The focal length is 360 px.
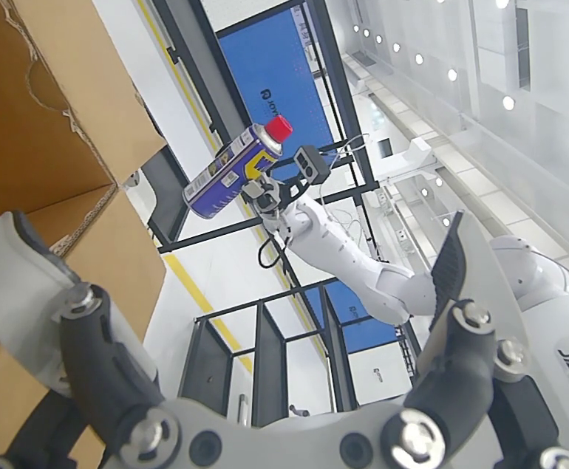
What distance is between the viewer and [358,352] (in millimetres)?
4859

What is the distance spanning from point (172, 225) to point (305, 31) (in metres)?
2.320

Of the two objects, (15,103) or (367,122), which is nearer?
(15,103)

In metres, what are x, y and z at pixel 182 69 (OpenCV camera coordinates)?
(-0.867, -1.399, 2.877)

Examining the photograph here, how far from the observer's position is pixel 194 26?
964 mm

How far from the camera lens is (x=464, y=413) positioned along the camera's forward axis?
2.70 inches

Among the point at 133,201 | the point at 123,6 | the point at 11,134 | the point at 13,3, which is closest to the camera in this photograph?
the point at 13,3

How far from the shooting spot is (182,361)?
5.877ft

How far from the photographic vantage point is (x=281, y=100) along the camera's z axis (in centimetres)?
297.2

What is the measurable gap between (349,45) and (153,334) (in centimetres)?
668.0

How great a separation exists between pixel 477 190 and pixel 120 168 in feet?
20.393

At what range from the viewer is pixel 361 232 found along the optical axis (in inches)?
155.47

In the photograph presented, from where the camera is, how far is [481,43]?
4.831 meters

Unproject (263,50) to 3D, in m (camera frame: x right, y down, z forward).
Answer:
(-0.172, -1.493, 2.740)

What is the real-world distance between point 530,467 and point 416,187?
6.631 meters

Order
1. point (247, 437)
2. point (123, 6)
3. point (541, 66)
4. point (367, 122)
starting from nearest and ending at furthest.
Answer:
point (247, 437) < point (123, 6) < point (541, 66) < point (367, 122)

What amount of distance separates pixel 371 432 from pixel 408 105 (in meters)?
7.352

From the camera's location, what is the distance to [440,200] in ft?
19.874

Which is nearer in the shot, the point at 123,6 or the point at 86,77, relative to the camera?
the point at 86,77

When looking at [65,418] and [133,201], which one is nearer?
[65,418]

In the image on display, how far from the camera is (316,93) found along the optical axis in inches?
116.03

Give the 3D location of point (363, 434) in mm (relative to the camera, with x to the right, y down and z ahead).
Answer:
(14, 35, 64)

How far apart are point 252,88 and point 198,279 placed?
5.544 feet
